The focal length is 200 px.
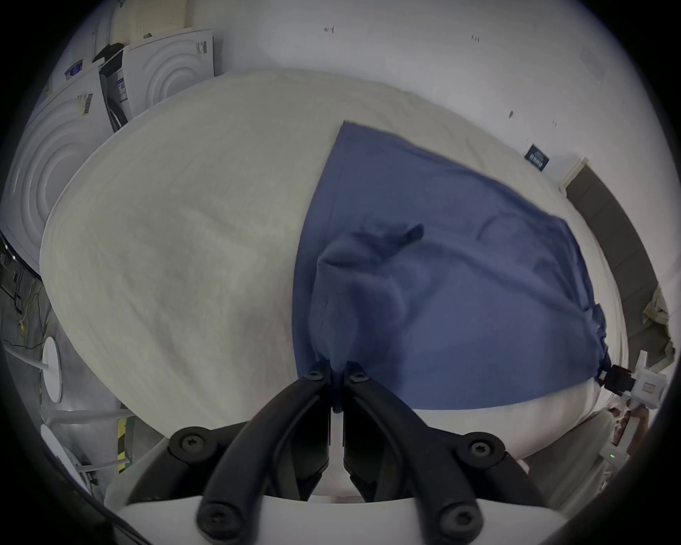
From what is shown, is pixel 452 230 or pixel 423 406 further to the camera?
pixel 452 230

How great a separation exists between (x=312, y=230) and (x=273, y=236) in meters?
0.031

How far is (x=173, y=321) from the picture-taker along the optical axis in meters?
0.103

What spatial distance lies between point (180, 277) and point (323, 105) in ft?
1.244

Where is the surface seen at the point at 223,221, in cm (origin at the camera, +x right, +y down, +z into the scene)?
(-9.7, -4.3, 14.5)

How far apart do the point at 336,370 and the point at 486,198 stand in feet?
1.013

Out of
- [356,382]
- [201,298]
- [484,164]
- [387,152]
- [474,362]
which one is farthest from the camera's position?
[484,164]

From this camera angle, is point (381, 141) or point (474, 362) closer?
point (474, 362)

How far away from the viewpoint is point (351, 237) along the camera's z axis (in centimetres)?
15.9

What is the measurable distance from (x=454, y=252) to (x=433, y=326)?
0.252 ft

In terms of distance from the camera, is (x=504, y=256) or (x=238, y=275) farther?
(x=504, y=256)

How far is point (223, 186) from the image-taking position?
163 mm

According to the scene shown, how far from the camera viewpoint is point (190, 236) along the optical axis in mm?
133

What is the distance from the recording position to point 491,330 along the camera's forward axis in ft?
0.496

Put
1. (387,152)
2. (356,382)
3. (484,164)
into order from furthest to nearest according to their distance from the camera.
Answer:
(484,164) → (387,152) → (356,382)

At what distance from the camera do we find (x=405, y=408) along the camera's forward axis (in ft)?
0.205

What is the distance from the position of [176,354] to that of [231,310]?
0.167 feet

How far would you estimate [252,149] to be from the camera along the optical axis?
0.197 m

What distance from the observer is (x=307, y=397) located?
0.233 ft

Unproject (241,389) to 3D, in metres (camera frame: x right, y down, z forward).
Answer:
(-0.059, 0.068, 0.097)

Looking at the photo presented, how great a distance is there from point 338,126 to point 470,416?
0.388m

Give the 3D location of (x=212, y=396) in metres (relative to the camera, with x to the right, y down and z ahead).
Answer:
(-0.077, 0.074, 0.091)

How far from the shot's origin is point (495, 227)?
0.211 m
